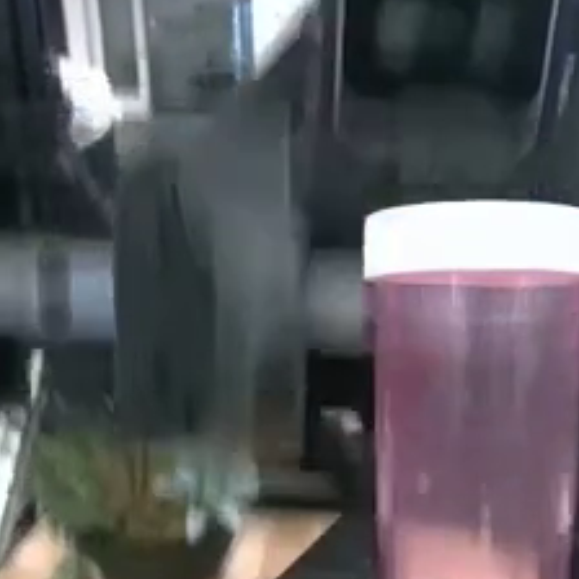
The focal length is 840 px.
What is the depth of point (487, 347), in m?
0.085
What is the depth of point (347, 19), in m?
0.159
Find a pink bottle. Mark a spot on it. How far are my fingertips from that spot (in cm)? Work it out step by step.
Where the fingertips would meet: pixel (454, 549), depth ≈ 10.9 cm
Pink bottle: pixel (479, 267), depth ≈ 8.3 cm
Forward = object depth - fingertip depth = 8.3 - 10.9 = -2.6 cm
Right of the fingertips ≈ 0.0 cm
Down from the fingertips ≈ -3.2 cm
Distance = sqrt(forward^2 + right^2 + down^2) = sqrt((-2.6)^2 + 0.0^2 + (-3.2)^2) = 4.1 cm
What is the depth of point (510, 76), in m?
0.165
